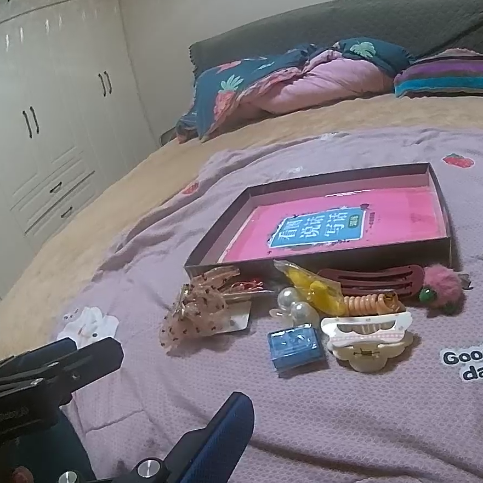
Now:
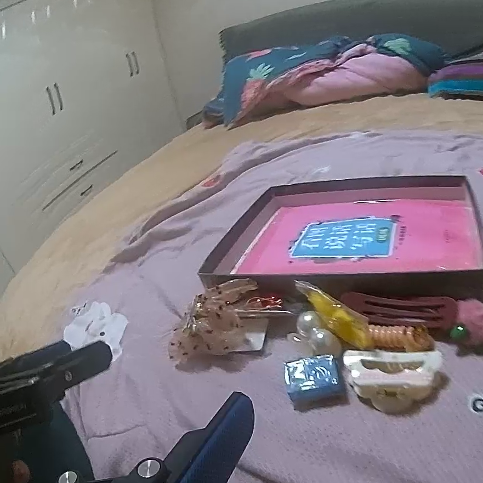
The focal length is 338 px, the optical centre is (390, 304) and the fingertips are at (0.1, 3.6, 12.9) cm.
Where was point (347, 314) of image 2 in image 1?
[322, 283]
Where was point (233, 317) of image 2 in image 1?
[219, 299]
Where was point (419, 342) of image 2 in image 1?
[390, 306]
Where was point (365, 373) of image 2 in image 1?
[342, 335]
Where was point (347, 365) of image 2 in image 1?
[325, 332]
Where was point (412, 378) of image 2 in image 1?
[385, 336]
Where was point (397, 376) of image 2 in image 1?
[371, 336]
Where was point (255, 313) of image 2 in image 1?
[239, 295]
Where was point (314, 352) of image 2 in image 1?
[294, 323]
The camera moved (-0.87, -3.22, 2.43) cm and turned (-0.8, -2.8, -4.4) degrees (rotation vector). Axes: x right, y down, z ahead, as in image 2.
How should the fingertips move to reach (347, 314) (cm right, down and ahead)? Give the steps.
Same point in image 1: (322, 283)
Lens distortion: small
With the camera's turn undone = (322, 283) rotated by (0.8, 2.8, 4.4) degrees = (341, 274)
Disparity in y = 274 − 314 = -40 px
Pixels from centre = 274 − 304 = -30 px
Depth = (focal length × move down − pixels from centre × move ahead) / disparity = (338 × (-3.22) − (-30) × 2.43) / (-40) = (-1088.36 − (-72.9)) / (-40) = -1015.46 / (-40) = 25.4 cm
Right of the camera = (x − centre x) × depth / focal length = (347 − 390) × 25.4 / 338 = -3.2 cm
Down from the camera = (y − centre y) × depth / focal length = (314 − 304) × 25.4 / 338 = 0.8 cm
From the fingertips = (right, down, depth) − fingertips = (-3.2, 0.8, 25.4) − (0.1, 3.6, 12.9) = (-3.3, -2.8, 12.5) cm
Would closing now pinch that exact spot? no
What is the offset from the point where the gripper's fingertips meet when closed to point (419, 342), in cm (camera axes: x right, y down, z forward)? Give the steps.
Same point in image 1: (390, 306)
Lens distortion: small
With the camera's turn undone = (390, 306) rotated by (0.8, 2.8, 4.4) degrees = (407, 302)
Disparity in y = 302 − 342 = -40 px
Pixels from centre = 302 − 304 = -2 px
Depth = (focal length × move down − pixels from centre × move ahead) / disparity = (338 × (-3.22) − (-2) × 2.43) / (-40) = (-1088.36 − (-4.86)) / (-40) = -1083.5 / (-40) = 27.1 cm
Right of the camera = (x − centre x) × depth / focal length = (419 − 390) × 27.1 / 338 = 2.3 cm
Down from the camera = (y − centre y) × depth / focal length = (342 − 304) × 27.1 / 338 = 3.0 cm
From the fingertips = (right, down, depth) − fingertips = (2.3, 3.0, 27.1) − (0.1, 3.6, 12.9) = (2.2, -0.6, 14.2) cm
Would closing now pinch that exact spot? no
